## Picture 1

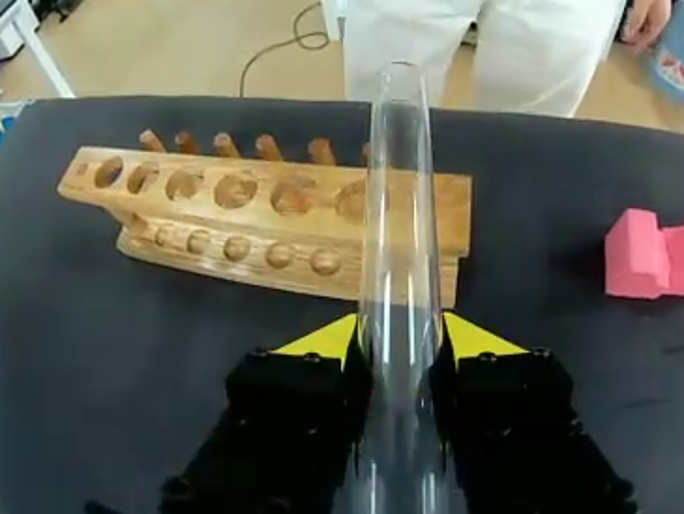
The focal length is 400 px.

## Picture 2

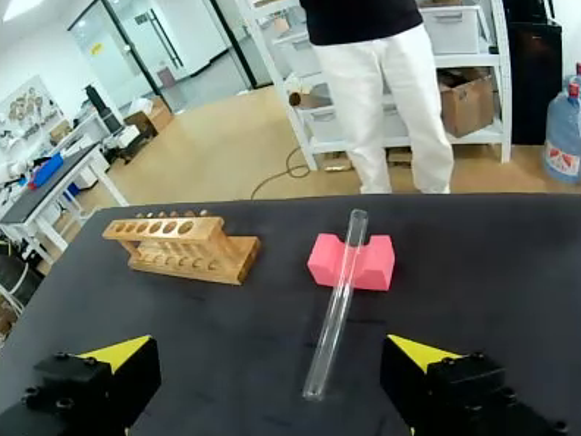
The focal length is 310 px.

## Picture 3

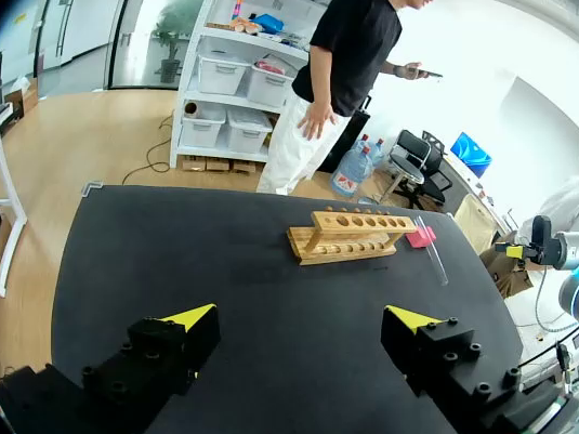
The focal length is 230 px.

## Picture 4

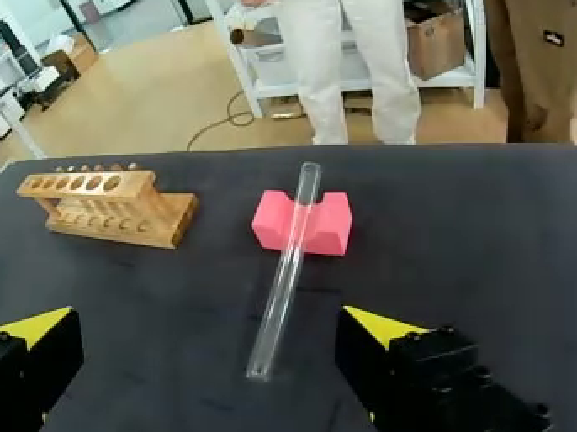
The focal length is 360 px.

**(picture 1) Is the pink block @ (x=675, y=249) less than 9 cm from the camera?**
No.

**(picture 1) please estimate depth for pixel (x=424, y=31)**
The depth is 40.8 cm.

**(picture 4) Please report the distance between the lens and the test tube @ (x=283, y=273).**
Approximately 30.3 cm.

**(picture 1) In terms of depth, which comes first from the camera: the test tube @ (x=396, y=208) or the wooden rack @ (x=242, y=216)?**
The test tube is the nearer one.

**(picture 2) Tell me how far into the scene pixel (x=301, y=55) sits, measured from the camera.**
Maybe 134.3 cm.

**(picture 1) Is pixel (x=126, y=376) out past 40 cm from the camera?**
No.

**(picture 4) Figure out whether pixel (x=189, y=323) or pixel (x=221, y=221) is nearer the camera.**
Pixel (x=189, y=323) is nearer the lens.

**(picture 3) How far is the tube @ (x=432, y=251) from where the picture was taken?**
Roughly 54.3 cm from the viewpoint.

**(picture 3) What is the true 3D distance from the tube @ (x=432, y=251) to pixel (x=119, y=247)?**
They're about 70.1 cm apart.

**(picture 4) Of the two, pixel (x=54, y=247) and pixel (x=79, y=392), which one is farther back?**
Pixel (x=54, y=247), by depth.

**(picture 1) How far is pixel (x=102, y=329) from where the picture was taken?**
Roughly 25.3 cm from the viewpoint.

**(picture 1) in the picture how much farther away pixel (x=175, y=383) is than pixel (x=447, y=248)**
Looks like 8.4 cm.

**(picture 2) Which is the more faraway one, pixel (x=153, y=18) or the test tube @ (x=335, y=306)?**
Pixel (x=153, y=18) is the more distant one.

